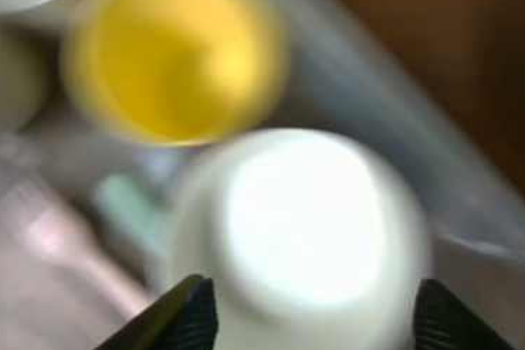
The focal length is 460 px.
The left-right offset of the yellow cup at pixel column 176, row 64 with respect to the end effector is 6.9 centimeters left.
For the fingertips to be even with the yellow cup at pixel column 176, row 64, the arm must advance 16.1 centimeters.
